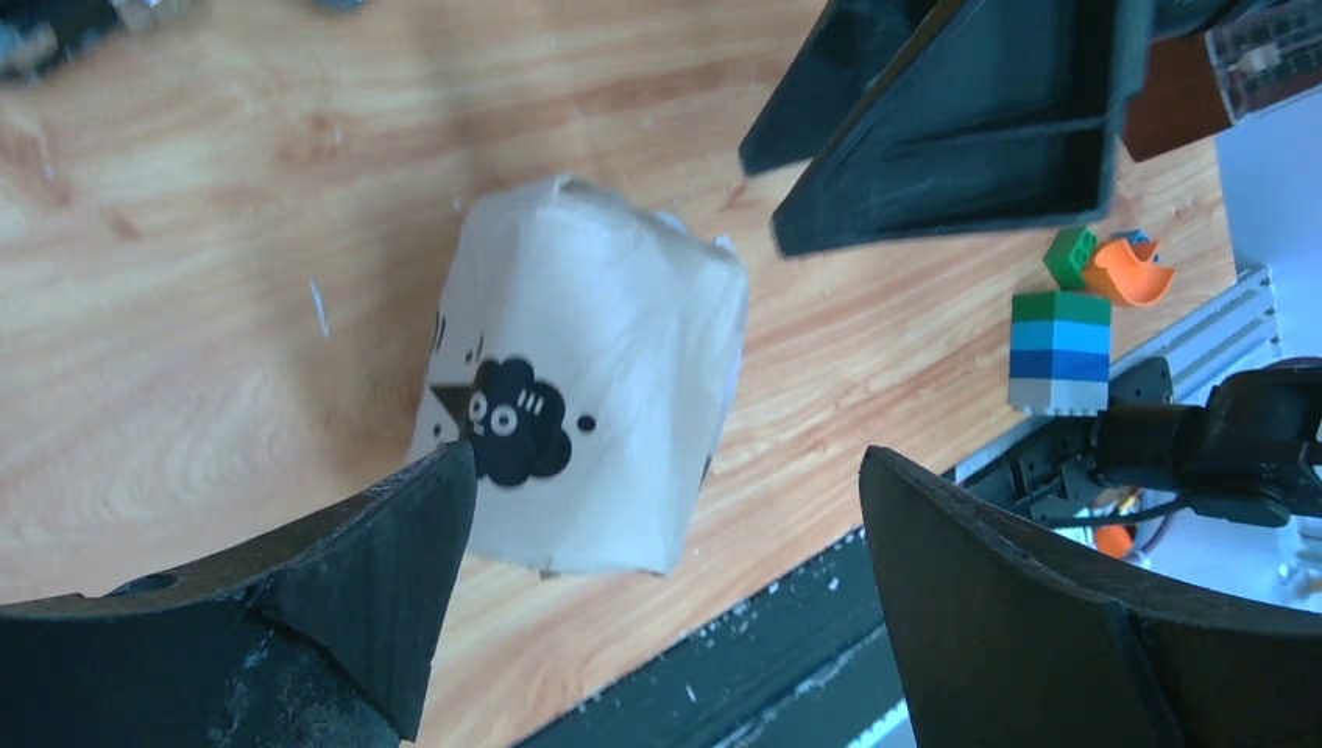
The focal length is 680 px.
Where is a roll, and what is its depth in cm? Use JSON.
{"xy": [579, 398], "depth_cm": 20.5}
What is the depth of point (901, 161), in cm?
16.9
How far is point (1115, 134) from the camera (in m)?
0.151
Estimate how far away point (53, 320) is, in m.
0.229
